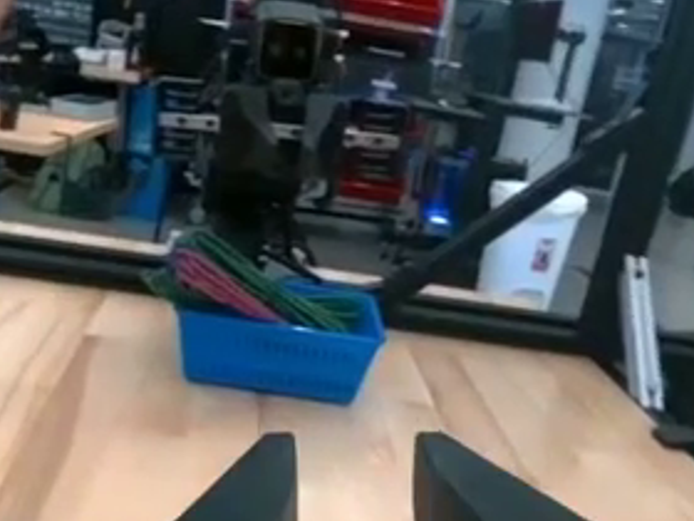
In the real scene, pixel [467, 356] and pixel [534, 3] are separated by 149.3 in, point to point.
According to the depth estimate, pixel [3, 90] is 79.6 in from the camera.
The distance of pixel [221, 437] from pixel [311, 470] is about 2.5 in.
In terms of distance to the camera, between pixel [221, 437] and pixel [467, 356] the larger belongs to pixel [467, 356].
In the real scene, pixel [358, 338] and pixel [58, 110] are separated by 79.1 in, point to point.
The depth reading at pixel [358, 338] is 22.3 in.
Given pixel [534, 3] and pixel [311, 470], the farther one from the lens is pixel [534, 3].
